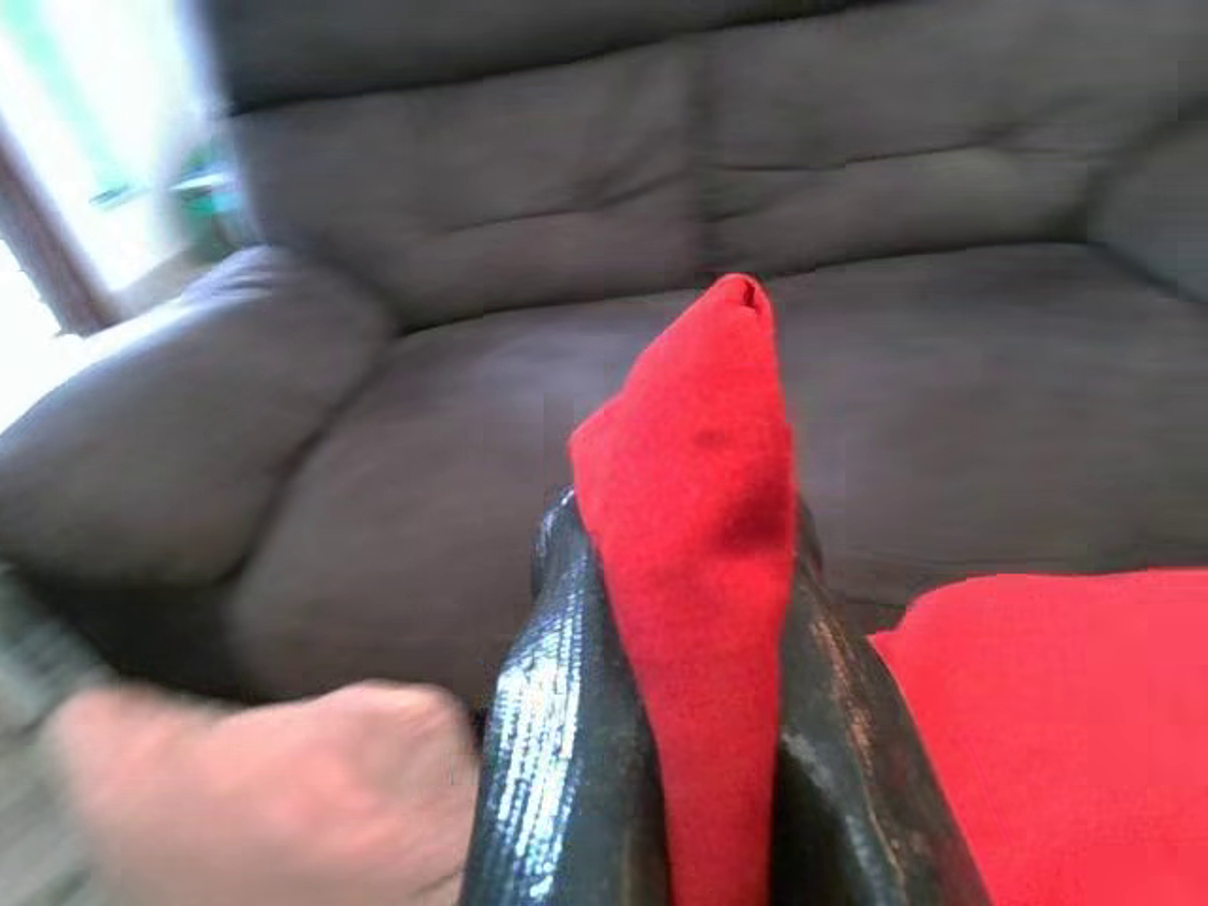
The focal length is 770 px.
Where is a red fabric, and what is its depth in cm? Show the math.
Position in the image: (682, 461)
Edges: (614, 607), (789, 585)
Span in the image = √((789 - 614)² + (607 - 585)²) = 176 px
Physical span ≈ 1.4 cm
Depth = focal length · physical span / span in the image = 770 · 1.4 / 176 = 6.1 cm
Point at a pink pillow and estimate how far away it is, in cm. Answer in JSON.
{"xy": [325, 801], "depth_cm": 67.0}
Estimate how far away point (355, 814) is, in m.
0.671
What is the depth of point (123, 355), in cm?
82.5
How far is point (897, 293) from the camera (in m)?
0.861
